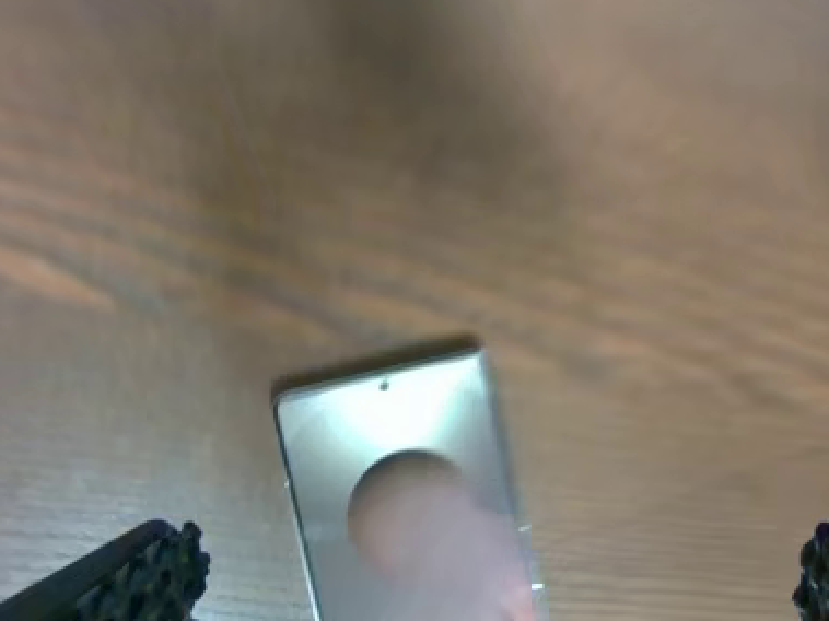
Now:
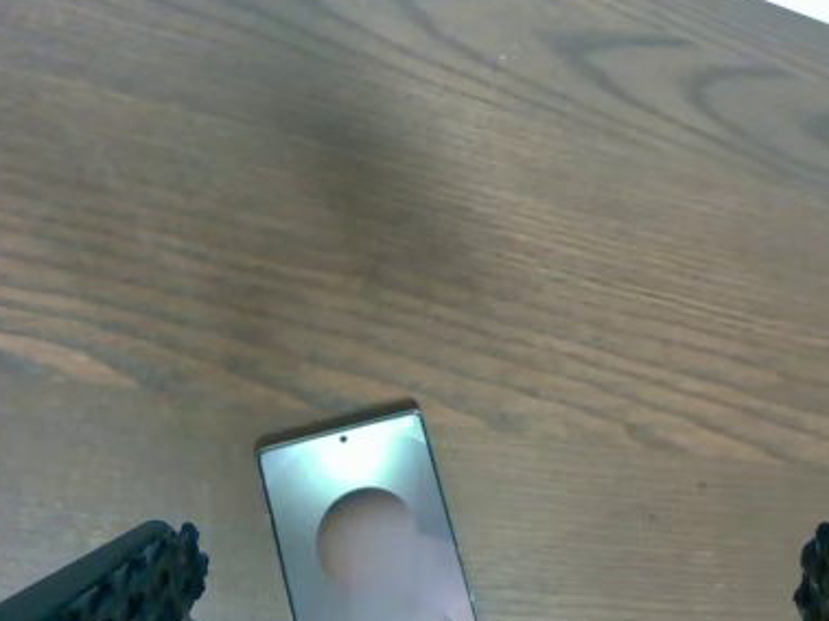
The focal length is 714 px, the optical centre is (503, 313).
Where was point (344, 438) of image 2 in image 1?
[384, 385]
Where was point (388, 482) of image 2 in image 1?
[438, 443]
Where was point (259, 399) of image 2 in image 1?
[275, 328]
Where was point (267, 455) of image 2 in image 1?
[287, 405]
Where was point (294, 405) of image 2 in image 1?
[321, 337]
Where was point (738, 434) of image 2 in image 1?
out of view
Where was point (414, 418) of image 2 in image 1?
[472, 362]
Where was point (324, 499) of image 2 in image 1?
[358, 463]
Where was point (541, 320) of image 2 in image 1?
[636, 236]
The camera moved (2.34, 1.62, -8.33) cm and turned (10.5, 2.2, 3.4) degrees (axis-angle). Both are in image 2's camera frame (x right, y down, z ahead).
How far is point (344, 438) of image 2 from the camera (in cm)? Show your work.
In image 1: (384, 385)
Lens distortion: small
With the camera's turn undone = (384, 385) rotated by (-10.5, -2.2, -3.4) degrees = (359, 530)
Parallax in y = 530 − 438 = 92 px
Pixels from centre = 530 − 313 = 217 px
Depth = (focal length × move down − pixels from centre × move ahead) / parallax = (714 × 1.62 − 217 × (-8.33)) / 92 = (1156.68 − (-1807.61)) / 92 = 2964.29 / 92 = 32.2 cm
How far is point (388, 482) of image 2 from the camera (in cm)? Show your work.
In image 1: (438, 443)
Lens distortion: small
With the camera's turn undone = (438, 443) rotated by (-10.5, -2.2, -3.4) degrees = (418, 590)
Parallax in y = 590 − 482 = 108 px
Pixels from centre = 590 − 313 = 277 px
Depth = (focal length × move down − pixels from centre × move ahead) / parallax = (714 × 1.62 − 277 × (-8.33)) / 108 = (1156.68 − (-2307.41)) / 108 = 3464.09 / 108 = 32.1 cm
